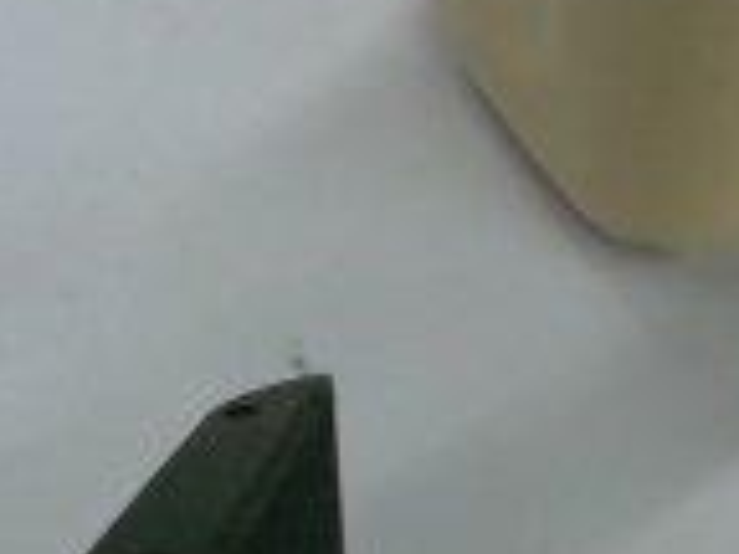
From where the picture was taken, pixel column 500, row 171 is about 20.0 centimetres away.
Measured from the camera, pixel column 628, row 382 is 17.7 centimetres away.
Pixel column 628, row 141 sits 16.2 centimetres from the camera.
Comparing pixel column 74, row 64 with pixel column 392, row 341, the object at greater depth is pixel column 74, row 64.
